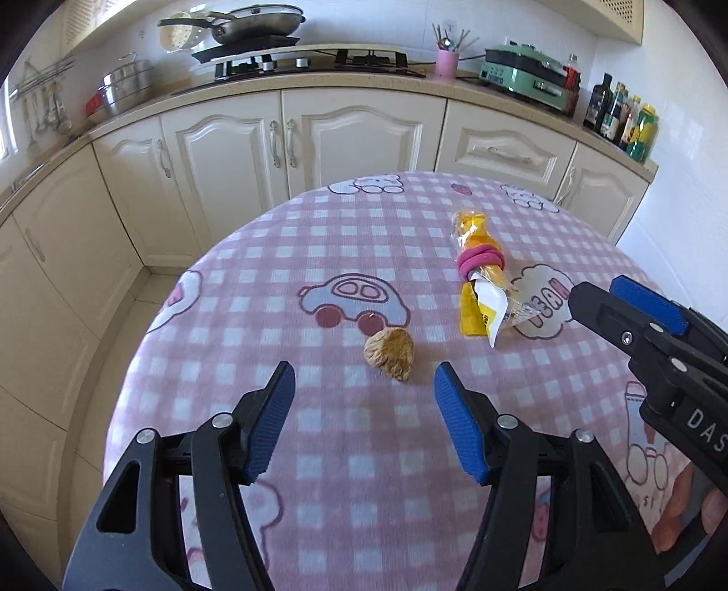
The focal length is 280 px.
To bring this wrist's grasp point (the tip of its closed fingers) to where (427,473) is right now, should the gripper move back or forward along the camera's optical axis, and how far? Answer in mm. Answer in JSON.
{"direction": "back", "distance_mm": 20}

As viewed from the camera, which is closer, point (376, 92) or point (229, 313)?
point (229, 313)

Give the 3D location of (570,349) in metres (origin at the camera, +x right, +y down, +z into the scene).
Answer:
(0.147, 0.038, 0.157)

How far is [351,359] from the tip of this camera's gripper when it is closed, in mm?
20

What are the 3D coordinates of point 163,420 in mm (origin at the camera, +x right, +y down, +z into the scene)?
(-110, 68, 113)

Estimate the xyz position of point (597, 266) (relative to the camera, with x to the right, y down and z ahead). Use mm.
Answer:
(247, -31, 219)

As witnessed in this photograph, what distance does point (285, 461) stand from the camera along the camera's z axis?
111 mm

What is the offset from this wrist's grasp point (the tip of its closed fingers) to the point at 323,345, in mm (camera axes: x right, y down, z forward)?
(-22, -7, 23)

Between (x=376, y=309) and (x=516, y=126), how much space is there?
68.8 cm

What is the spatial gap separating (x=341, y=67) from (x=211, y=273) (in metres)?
0.78

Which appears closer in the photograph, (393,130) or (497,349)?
(497,349)

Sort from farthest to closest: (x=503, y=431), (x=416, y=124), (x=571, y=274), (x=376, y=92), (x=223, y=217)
(x=223, y=217) → (x=416, y=124) → (x=376, y=92) → (x=571, y=274) → (x=503, y=431)

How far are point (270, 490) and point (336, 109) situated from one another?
0.72 m

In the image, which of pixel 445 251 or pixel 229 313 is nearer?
pixel 229 313

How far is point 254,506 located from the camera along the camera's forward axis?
0.09 metres

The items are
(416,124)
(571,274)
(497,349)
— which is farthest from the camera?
(416,124)

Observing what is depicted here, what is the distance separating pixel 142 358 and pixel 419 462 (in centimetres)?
17.3

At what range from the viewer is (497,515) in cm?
4.1

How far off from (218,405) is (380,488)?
91mm

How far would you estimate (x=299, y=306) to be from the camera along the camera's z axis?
17.1 cm

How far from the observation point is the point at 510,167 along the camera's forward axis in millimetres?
636

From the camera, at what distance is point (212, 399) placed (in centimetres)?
12.7

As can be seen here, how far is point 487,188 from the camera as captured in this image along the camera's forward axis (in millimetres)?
292

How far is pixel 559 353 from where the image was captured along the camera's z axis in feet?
0.51

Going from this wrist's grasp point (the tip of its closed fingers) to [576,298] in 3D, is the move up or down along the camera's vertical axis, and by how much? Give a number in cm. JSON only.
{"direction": "up", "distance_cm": 3.4}

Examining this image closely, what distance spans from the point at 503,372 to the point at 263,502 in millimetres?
146

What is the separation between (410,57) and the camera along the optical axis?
0.80 metres
